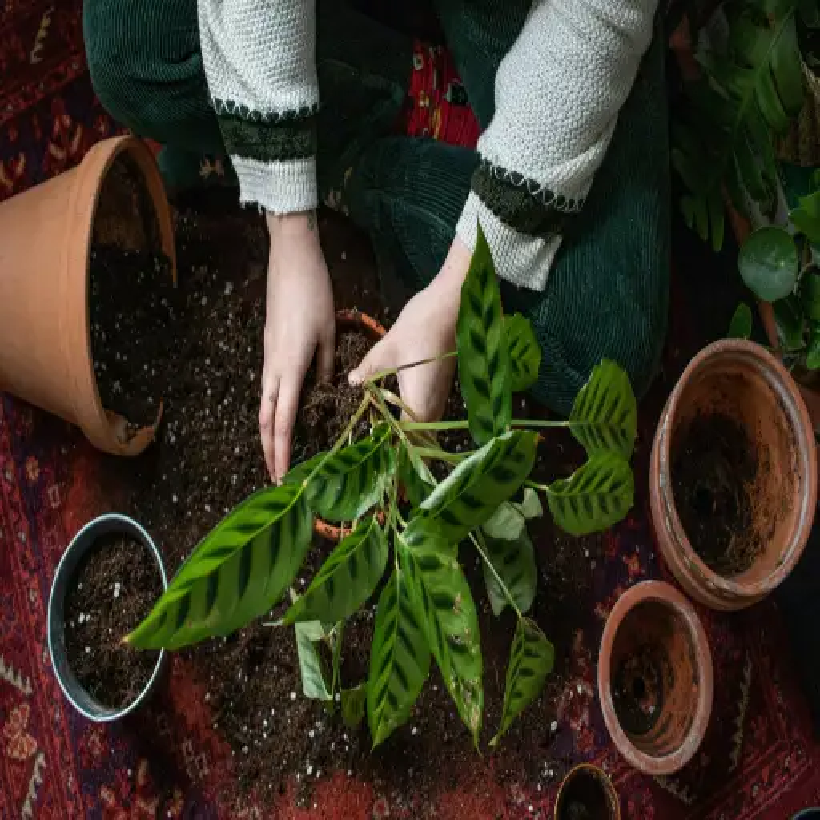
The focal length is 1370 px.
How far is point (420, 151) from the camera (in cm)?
90.6
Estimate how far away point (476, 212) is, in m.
0.824
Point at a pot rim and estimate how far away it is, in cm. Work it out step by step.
Location: (77, 295)
Endpoints: (96, 446), (112, 138)
Span in the image = √((112 - 96)² + (446 - 138)²) = 308 px
True span ≈ 19.4 cm
Depth = focal length · true span / span in the image = 1370 · 19.4 / 308 = 86.3 cm
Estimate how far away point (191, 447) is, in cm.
97.0
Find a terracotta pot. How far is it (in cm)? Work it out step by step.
Location: (373, 335)
Endpoints: (329, 540), (359, 311)
Span in the image = √((359 - 329)² + (540 - 311)²) = 231 px
True span ≈ 15.0 cm
Depth = focal length · true span / span in the image = 1370 · 15.0 / 231 = 89.0 cm
